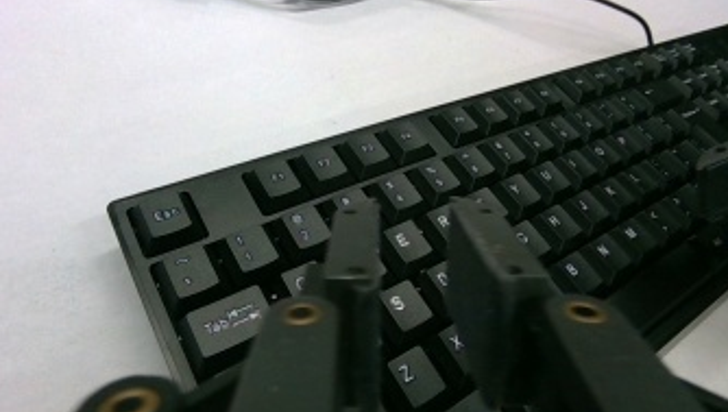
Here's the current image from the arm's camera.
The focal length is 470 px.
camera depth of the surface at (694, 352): 0.181 m.
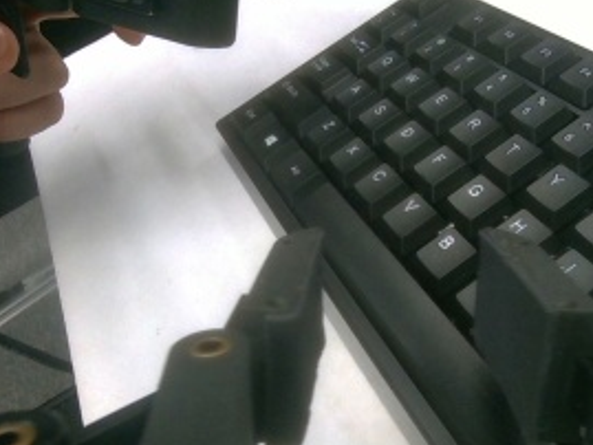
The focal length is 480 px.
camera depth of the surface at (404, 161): 0.165 m.
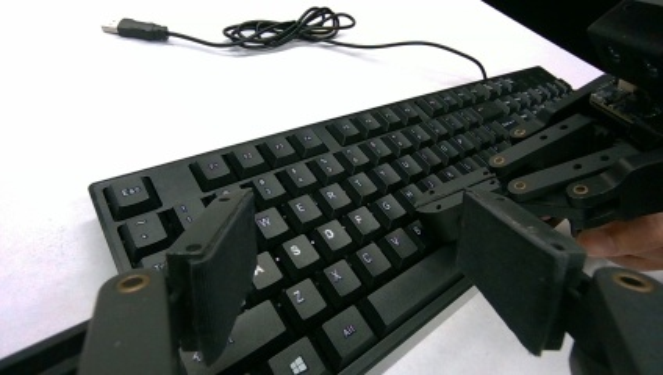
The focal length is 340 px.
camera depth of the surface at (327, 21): 0.353 m.
